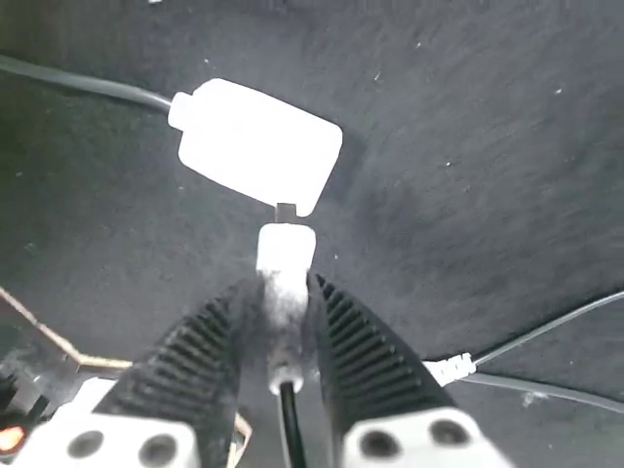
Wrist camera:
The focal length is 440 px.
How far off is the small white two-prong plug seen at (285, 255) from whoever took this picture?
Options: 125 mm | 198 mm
125 mm

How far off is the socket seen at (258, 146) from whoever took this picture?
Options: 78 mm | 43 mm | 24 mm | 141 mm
141 mm

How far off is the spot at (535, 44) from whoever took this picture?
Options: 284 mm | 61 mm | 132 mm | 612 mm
132 mm

